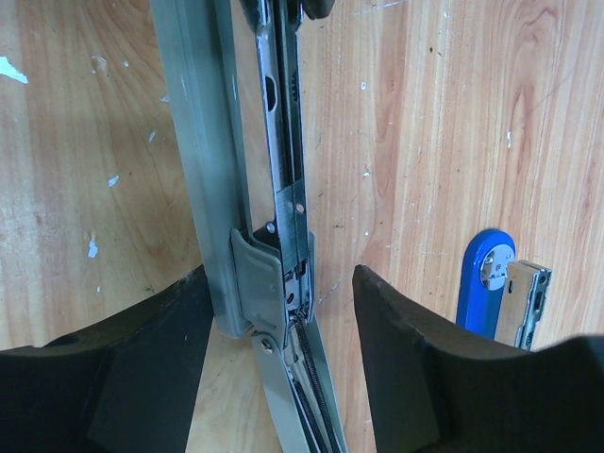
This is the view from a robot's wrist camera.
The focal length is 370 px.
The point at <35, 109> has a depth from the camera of 11.7 cm.
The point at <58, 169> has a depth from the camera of 12.3 cm.
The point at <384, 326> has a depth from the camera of 9.4 cm.
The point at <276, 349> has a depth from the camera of 13.2 cm.
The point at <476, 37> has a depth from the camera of 18.4 cm.
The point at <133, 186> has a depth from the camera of 13.4 cm.
